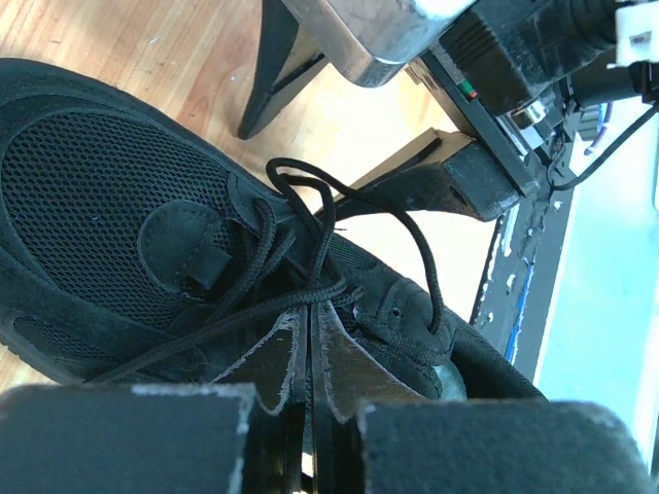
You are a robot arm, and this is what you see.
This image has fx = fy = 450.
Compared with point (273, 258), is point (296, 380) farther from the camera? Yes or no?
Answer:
No.
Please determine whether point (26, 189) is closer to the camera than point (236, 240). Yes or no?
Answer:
Yes.
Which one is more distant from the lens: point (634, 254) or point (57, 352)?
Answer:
Point (634, 254).
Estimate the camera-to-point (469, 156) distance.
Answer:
12.7 cm.
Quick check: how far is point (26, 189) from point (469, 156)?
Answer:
12.2 cm.
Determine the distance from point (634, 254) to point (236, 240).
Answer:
66.3 cm.
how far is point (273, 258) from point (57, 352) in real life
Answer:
7.5 cm.
